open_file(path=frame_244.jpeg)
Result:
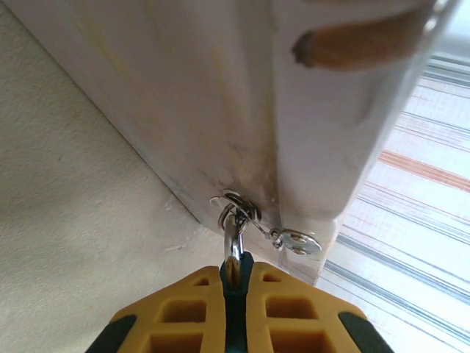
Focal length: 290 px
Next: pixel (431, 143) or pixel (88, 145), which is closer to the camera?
pixel (88, 145)
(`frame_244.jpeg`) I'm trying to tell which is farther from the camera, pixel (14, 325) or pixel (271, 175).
pixel (14, 325)
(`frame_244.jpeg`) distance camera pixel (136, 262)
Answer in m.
0.157 meters
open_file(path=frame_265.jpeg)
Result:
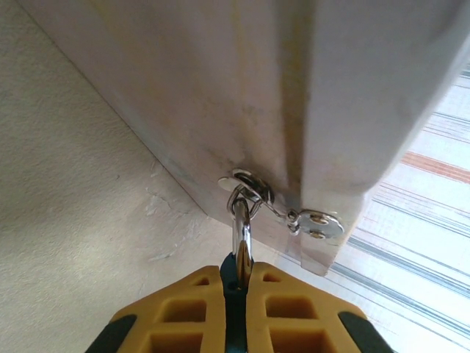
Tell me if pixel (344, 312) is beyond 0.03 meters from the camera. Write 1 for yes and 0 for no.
1
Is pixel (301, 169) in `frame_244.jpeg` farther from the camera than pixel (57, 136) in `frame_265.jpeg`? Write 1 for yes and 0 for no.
0
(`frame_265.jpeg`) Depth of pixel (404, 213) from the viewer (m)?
0.636 meters
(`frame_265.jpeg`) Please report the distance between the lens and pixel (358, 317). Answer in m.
0.061 meters
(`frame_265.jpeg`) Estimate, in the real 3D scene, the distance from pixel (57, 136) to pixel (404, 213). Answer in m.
0.712 meters
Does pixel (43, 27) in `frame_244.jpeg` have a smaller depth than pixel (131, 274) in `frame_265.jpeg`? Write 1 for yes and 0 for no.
1
